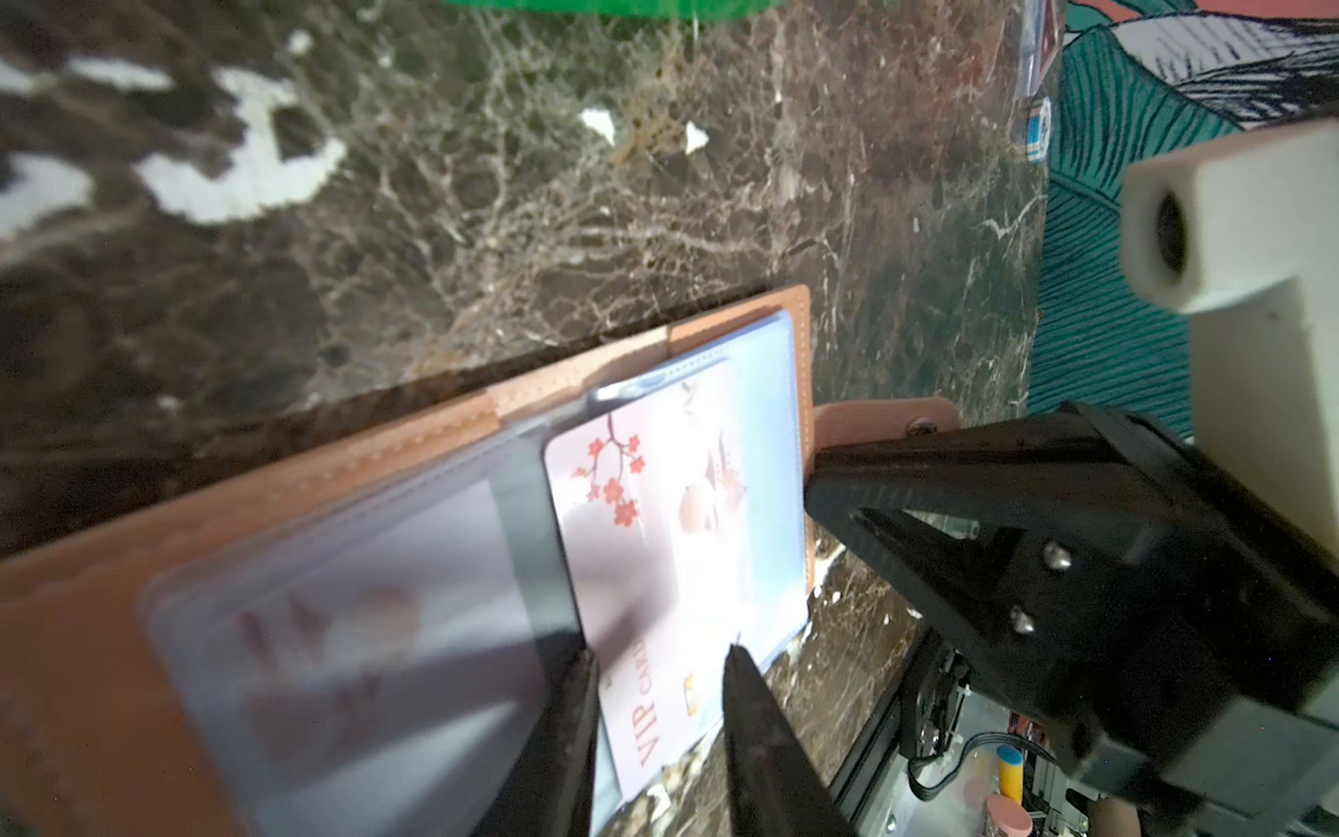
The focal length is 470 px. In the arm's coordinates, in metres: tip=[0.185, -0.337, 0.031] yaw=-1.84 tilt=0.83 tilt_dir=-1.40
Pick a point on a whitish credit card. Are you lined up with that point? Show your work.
Whitish credit card: pixel (652, 508)
Going straight down, the gripper lands at: (623, 655)
Gap right in the image: about 0.008 m
Gap up in the image: about 0.028 m
Image right, in the arm's axes = (cos(yaw), sin(yaw)) = (cos(-1.84), sin(-1.84)) = (-0.266, -0.964)
Image up, in the arm's axes = (-sin(yaw), cos(yaw)) = (0.964, -0.266)
Move = gap right * image right + gap up * image up = 0.008 * (-0.266, -0.964) + 0.028 * (0.964, -0.266) = (0.025, -0.015) m
New position = tip + move = (0.185, -0.337) + (0.025, -0.015) = (0.210, -0.352) m
Length of the move = sqrt(0.025^2 + (-0.015)^2) = 0.029 m
Lined up (within 0.02 m)? 0.029 >= 0.02, so no
